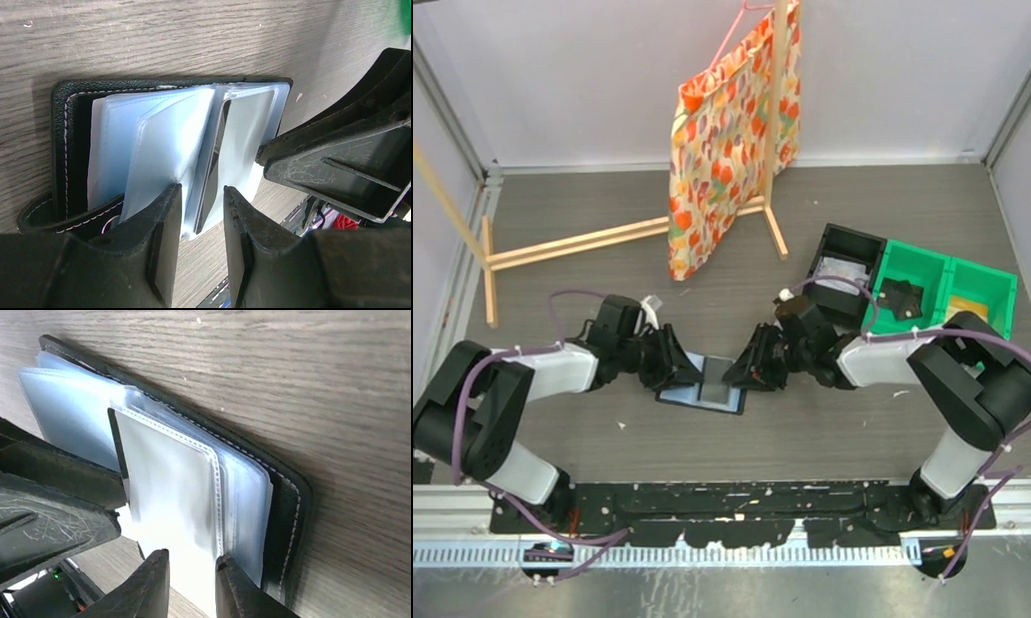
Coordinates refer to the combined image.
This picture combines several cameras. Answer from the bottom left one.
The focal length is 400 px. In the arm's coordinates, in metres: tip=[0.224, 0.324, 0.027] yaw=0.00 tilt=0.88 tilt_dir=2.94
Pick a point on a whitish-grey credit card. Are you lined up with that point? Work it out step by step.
Whitish-grey credit card: pixel (169, 485)
Going straight down, the gripper lands at: (226, 538)
Offset right in the image ≈ -0.023 m
Offset up in the image ≈ 0.019 m
Image right, in the arm's axes = (cos(yaw), sin(yaw)) = (cos(0.00), sin(0.00)) = (1.000, 0.000)
Image up, in the arm's axes = (-sin(yaw), cos(yaw)) = (0.000, 1.000)
Move = offset right × image right + offset up × image up = -0.023 × (1.000, 0.000) + 0.019 × (0.000, 1.000) = (-0.023, 0.019) m
Target = tip + move = (0.224, 0.324) + (-0.023, 0.019) = (0.201, 0.343) m
Distance to move = √((-0.023)² + 0.019²) = 0.030 m
Lined up (within 0.02 m)? 0.030 ≥ 0.02, so no
